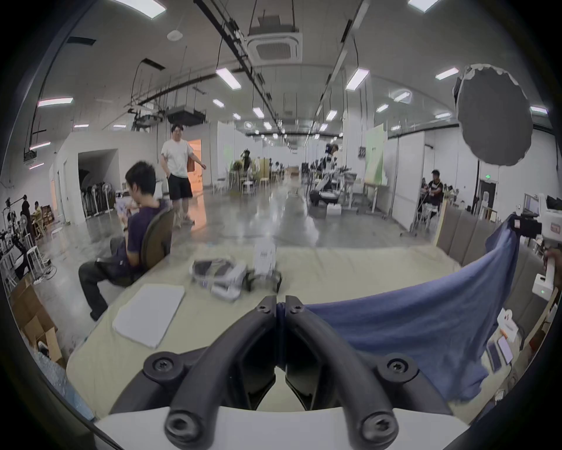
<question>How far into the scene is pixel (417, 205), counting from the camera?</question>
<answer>215.0 centimetres.</answer>
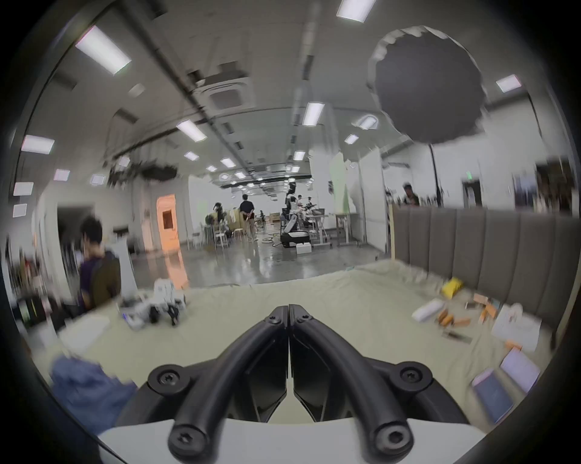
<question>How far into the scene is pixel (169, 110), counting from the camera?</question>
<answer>282.6 centimetres.</answer>
